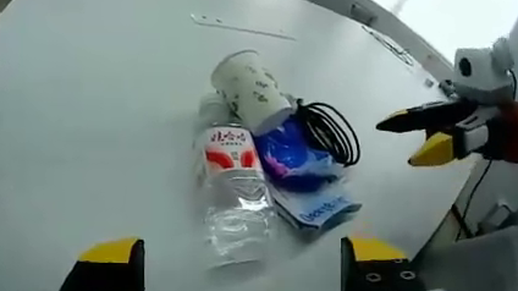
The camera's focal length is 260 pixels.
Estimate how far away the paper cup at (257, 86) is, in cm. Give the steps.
Real span: about 6.0 cm
Endpoints: (229, 108), (273, 75)
Apparent span = sqrt((273 - 229)^2 + (108 - 75)^2) = 55 px
Depth = focal length * real span / apparent span = 260 * 6.0 / 55 = 28.4 cm
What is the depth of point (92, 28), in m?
0.369
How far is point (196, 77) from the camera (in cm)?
37.0
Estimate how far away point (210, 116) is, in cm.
27.4
